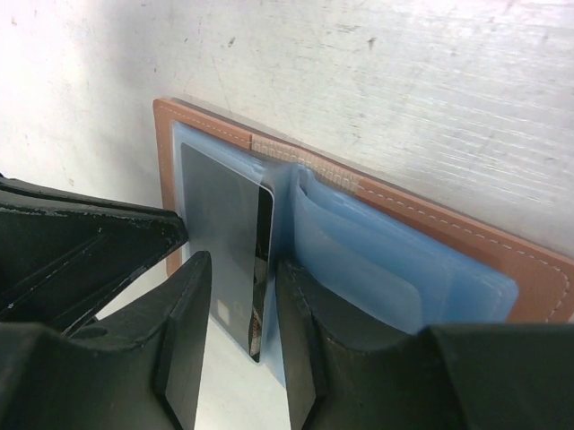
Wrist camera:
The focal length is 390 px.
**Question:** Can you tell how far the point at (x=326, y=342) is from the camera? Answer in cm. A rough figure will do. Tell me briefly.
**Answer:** The point at (x=326, y=342) is at a depth of 7 centimetres.

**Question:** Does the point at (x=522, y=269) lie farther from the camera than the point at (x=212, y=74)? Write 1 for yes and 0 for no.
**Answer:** 0

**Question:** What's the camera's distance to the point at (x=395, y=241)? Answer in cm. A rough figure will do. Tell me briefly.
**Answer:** From where the picture was taken, the point at (x=395, y=241) is about 11 centimetres away.

